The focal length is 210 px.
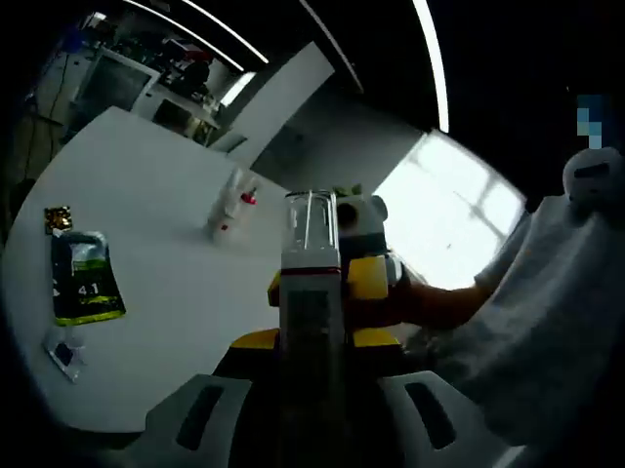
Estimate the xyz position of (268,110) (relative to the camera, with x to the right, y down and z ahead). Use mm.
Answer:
(-702, -1807, 2592)

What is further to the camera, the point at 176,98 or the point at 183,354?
the point at 176,98

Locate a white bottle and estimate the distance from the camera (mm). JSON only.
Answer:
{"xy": [311, 311], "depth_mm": 88}

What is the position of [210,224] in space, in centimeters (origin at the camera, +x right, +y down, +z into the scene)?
(-24.4, -2.2, 43.5)

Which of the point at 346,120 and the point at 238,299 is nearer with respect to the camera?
the point at 238,299

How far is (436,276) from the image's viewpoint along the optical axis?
2.25 m

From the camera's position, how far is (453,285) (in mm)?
2122

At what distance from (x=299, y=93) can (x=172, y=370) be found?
11.222ft

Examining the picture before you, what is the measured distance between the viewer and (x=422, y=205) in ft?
8.11

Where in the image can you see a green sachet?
(83,289)

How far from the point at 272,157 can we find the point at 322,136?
100.4 cm

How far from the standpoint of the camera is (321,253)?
0.316 feet

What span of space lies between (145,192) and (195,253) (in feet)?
0.70

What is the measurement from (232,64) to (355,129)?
4351 millimetres

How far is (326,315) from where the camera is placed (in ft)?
0.29

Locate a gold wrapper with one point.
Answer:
[61, 216]

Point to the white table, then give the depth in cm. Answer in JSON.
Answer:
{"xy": [155, 186], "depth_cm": 41.1}

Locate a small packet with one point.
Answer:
(62, 352)

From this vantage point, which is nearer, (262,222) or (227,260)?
(227,260)

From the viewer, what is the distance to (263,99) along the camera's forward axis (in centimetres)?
241.5

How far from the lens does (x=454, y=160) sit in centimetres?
232.7

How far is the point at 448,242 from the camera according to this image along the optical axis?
7.362 feet
